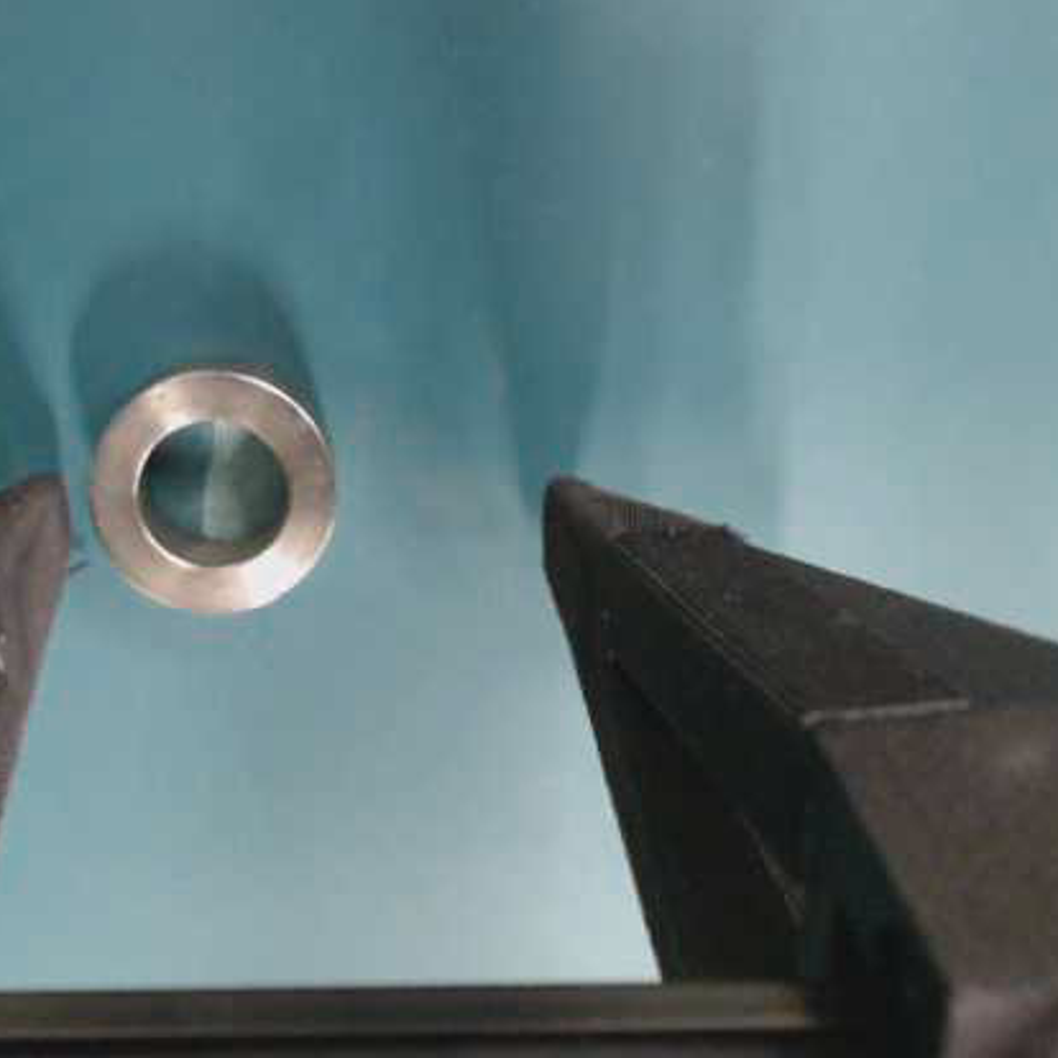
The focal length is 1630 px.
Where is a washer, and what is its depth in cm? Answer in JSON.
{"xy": [195, 573], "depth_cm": 14.7}
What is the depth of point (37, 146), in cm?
15.0
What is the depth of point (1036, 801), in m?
0.079
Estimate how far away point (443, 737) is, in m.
0.162
